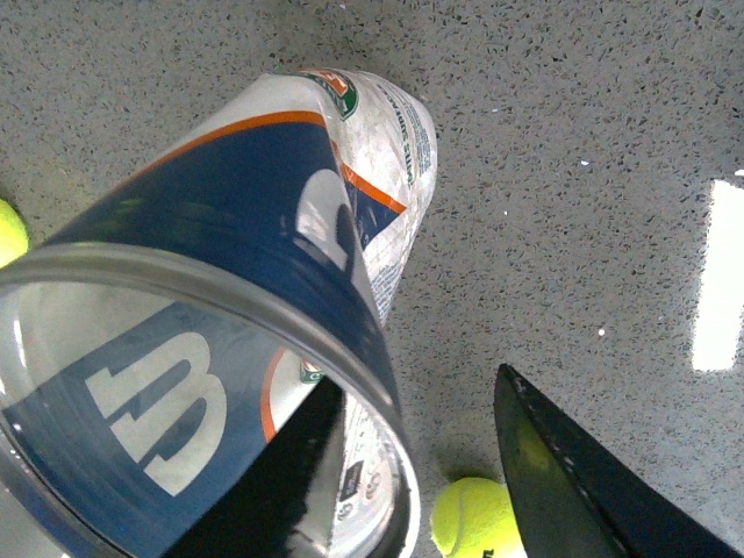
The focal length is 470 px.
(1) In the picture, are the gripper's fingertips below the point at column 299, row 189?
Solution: yes
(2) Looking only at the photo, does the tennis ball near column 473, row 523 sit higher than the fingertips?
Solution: no
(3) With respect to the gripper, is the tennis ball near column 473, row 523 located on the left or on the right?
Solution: right
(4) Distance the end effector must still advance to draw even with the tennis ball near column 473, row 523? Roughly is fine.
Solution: 12 centimetres
